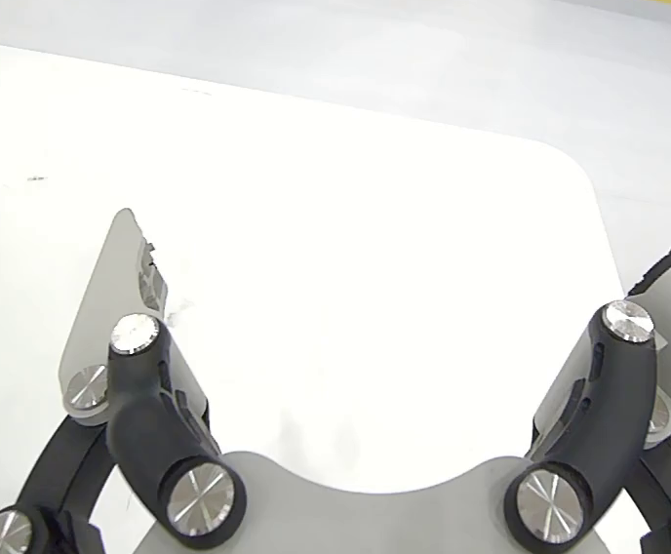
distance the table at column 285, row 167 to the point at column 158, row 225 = 100 millimetres
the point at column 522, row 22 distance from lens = 1895 millimetres
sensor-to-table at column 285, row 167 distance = 374 millimetres
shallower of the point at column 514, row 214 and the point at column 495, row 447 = the point at column 495, row 447
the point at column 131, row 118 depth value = 396 millimetres
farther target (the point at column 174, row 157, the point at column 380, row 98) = the point at column 380, row 98
